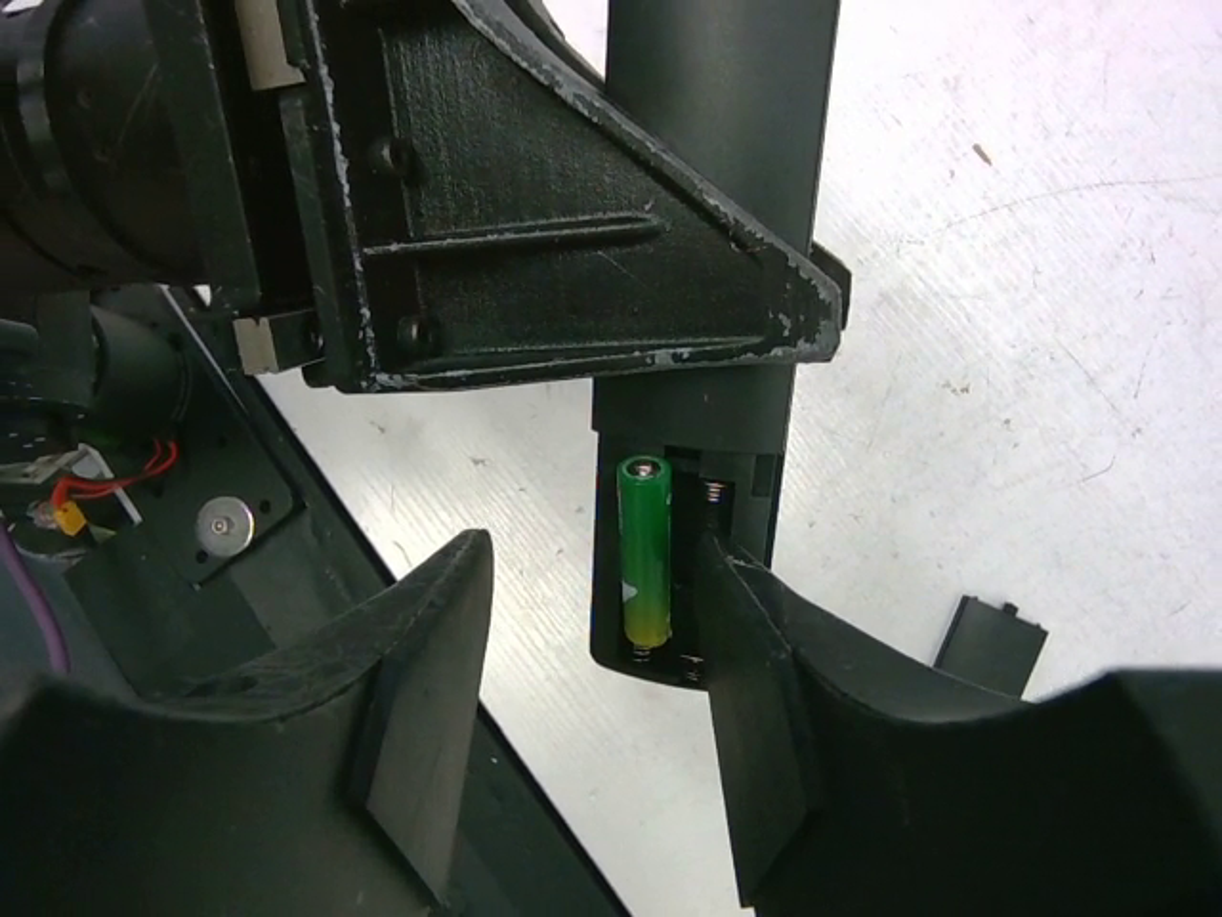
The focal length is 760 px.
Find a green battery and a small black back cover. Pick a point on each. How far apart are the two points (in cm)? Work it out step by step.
Green battery: pixel (646, 551), depth ≈ 14.7 cm
Small black back cover: pixel (988, 635), depth ≈ 33.0 cm
Gap in the image plane ≈ 17.2 cm
Depth gap = 33.0 − 14.7 = 18.3 cm
Total distance = √(gap in the image plane² + depth gap²) = √(17.2² + 18.3²) = 25.1 cm
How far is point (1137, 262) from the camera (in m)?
0.343
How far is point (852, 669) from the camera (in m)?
0.081
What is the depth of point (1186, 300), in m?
0.339
